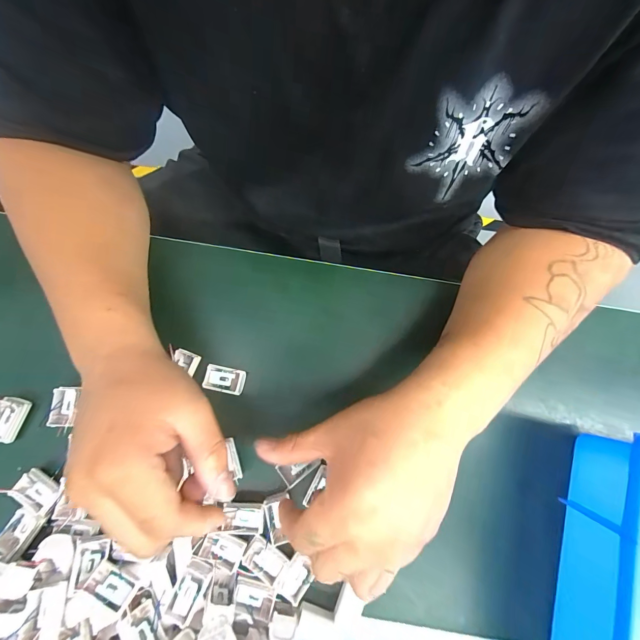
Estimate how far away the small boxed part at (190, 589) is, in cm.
23.1
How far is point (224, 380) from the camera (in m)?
0.280
